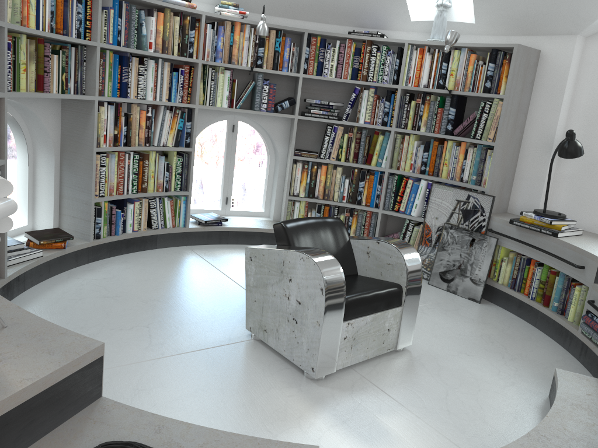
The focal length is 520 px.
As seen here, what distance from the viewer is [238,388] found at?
259 cm

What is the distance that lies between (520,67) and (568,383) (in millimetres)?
2490

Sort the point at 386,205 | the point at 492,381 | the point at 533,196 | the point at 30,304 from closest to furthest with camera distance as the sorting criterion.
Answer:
the point at 492,381 → the point at 30,304 → the point at 533,196 → the point at 386,205

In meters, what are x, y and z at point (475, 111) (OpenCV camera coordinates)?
(1.49, -0.82, 4.37)

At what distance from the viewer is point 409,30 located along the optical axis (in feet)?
15.9

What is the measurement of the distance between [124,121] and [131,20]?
2.50 ft

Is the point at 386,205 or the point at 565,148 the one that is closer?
the point at 565,148

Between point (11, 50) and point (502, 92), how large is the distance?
349 cm

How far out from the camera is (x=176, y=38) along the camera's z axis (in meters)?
4.25

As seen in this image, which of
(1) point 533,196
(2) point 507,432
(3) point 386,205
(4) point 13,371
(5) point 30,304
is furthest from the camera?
(3) point 386,205

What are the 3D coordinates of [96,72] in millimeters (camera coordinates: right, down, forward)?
(-1464, -981, 3734)

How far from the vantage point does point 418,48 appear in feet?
14.9

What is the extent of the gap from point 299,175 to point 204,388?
2.74m

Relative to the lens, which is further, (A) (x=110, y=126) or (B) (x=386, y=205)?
(B) (x=386, y=205)

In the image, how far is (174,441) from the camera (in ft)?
4.52

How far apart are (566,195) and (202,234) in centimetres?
315

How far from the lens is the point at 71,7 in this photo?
3527mm

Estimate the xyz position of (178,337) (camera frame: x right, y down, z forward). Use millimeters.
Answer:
(-703, 756, 3032)

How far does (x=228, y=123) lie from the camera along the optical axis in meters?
20.0

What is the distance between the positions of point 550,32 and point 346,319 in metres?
2.97

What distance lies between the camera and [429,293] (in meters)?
4.28

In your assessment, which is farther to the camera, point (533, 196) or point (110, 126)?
point (533, 196)

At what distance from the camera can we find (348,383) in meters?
2.76
